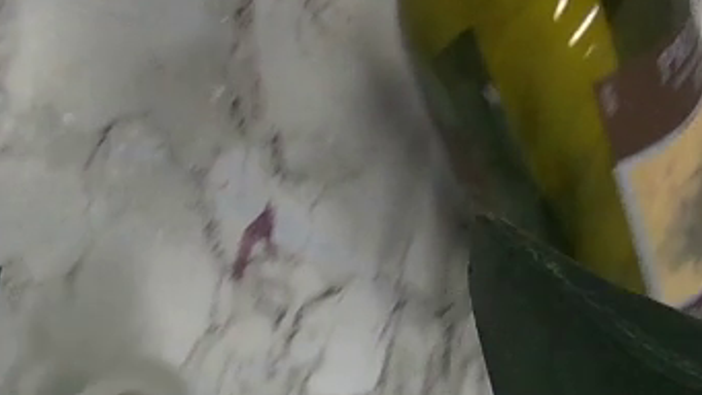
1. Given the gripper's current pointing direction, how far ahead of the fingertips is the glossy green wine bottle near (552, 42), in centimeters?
5.7 centimeters
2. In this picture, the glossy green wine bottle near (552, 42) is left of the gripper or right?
Right
